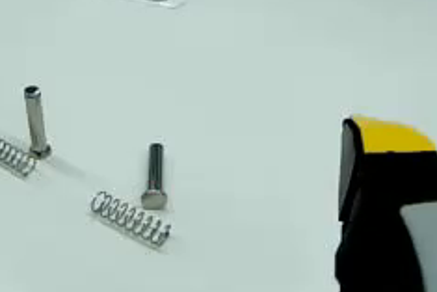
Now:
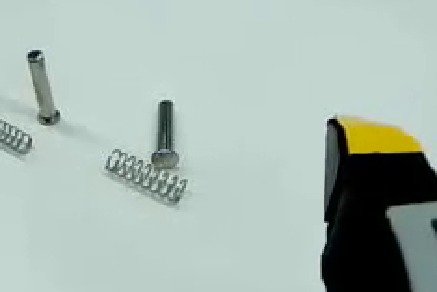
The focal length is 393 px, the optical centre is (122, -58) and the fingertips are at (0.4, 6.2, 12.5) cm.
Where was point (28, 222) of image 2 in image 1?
[16, 253]
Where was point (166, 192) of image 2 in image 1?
[150, 235]
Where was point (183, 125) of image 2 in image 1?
[172, 168]
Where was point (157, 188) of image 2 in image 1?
[140, 231]
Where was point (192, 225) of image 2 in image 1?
[177, 267]
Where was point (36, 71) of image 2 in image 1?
[31, 106]
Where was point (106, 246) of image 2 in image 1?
[91, 282]
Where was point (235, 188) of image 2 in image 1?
[220, 233]
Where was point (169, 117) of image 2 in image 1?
[159, 159]
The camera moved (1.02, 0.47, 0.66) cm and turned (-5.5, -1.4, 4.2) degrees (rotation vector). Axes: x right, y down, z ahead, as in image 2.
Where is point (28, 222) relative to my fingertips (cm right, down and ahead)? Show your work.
In image 1: (16, 253)
Lens distortion: large, but it mostly cancels out here
Corrected for the turn = (16, 253) rotated by (5.5, 1.4, -4.2) degrees = (53, 200)
Disparity in x = 53 - 28 = 25 px
Pixels from centre = 53 - 122 = -69 px
Depth = (focal length * move right - pixels from centre * move ahead) / disparity = (393 * 1.02 - (-69) * 0.66) / 25 = (400.86 - (-45.54)) / 25 = 446.4 / 25 = 17.9 cm
Right of the camera ≈ -5.3 cm
Down from the camera ≈ 16.1 cm
Offset = (right, down, depth) - fingertips = (-5.3, 16.1, 17.9) - (0.4, 6.2, 12.5) = (-5.7, 9.9, 5.4) cm
Between the fingers? no
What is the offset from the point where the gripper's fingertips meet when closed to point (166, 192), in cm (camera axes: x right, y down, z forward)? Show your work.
In image 1: (150, 235)
Lens distortion: too large to triangulate
Estimated depth ≈ 19.3 cm
Right of the camera ≈ 2.5 cm
Down from the camera ≈ 14.5 cm
Offset = (right, down, depth) - fingertips = (2.5, 14.5, 19.3) - (0.4, 6.2, 12.5) = (2.1, 8.3, 6.8) cm
Between the fingers? no
